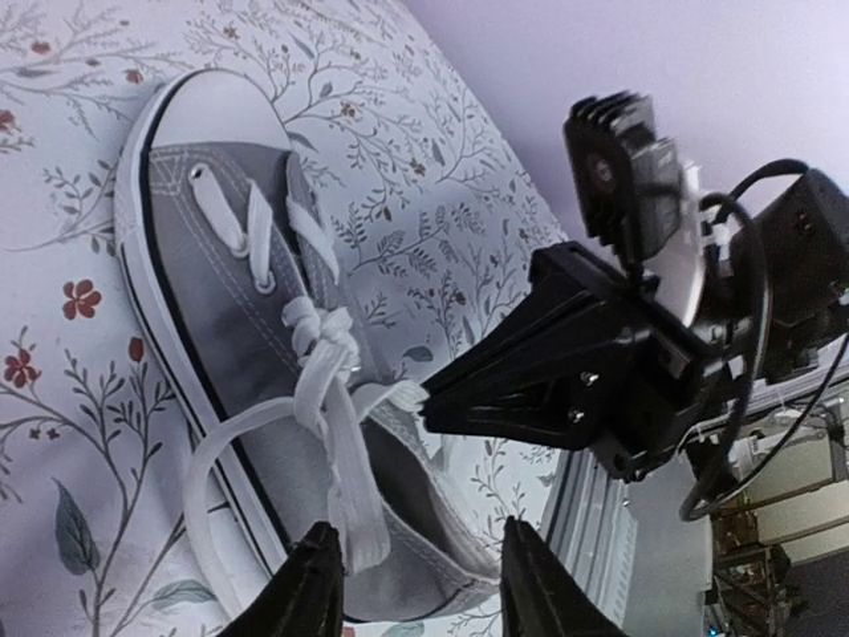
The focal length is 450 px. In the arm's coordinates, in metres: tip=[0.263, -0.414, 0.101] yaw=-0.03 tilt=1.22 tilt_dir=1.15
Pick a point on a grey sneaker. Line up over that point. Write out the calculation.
Grey sneaker: pixel (299, 414)
Going straight down, the gripper lands at: (351, 546)
Offset right in the picture ≈ -0.016 m
Offset up in the picture ≈ 0.036 m
Picture right, in the arm's axes = (cos(yaw), sin(yaw)) = (cos(-0.03), sin(-0.03)) = (1.000, -0.030)
Picture up, in the arm's axes = (-sin(yaw), cos(yaw)) = (0.030, 1.000)
Move = offset right * picture right + offset up * picture up = -0.016 * (1.000, -0.030) + 0.036 * (0.030, 1.000) = (-0.015, 0.036) m
Goal = tip + move = (0.263, -0.414) + (-0.015, 0.036) = (0.248, -0.378) m
Distance to move = sqrt((-0.015)^2 + 0.036^2) = 0.039 m
Lined up to begin with (within 0.02 m)? 0.039 >= 0.02, so no
